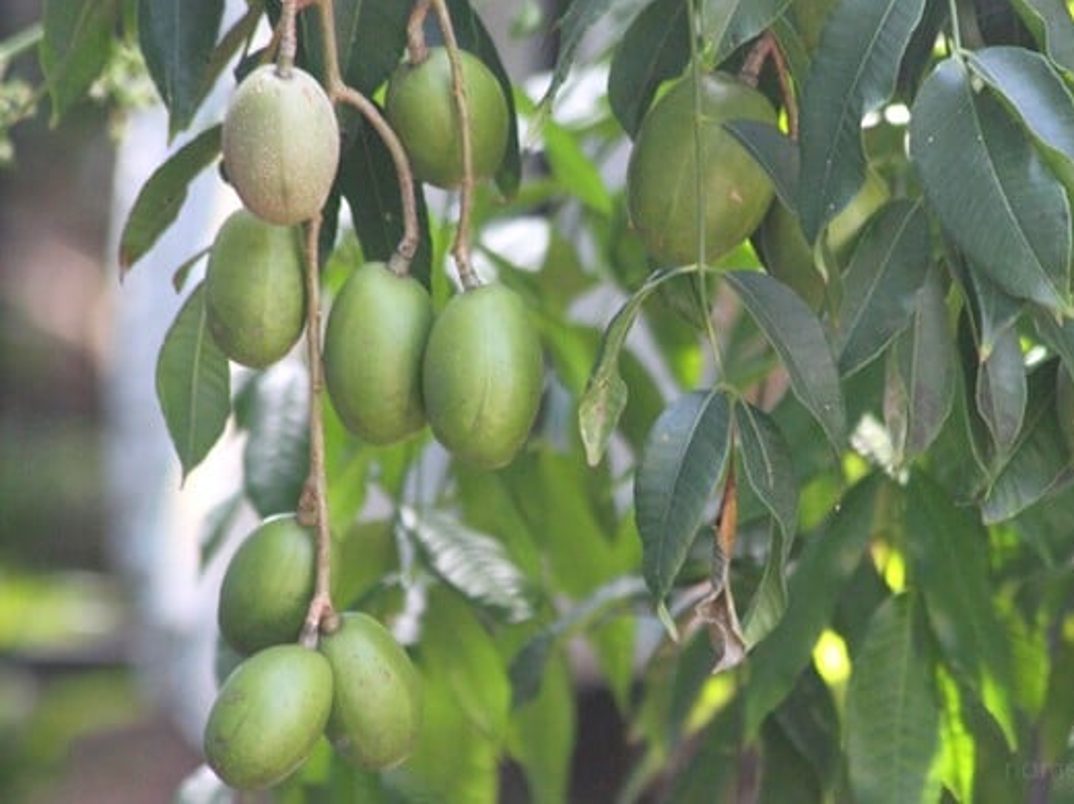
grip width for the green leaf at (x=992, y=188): 37mm.
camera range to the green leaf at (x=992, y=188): 1134mm.
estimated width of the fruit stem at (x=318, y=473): 4mm.
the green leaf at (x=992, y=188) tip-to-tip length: 87mm.
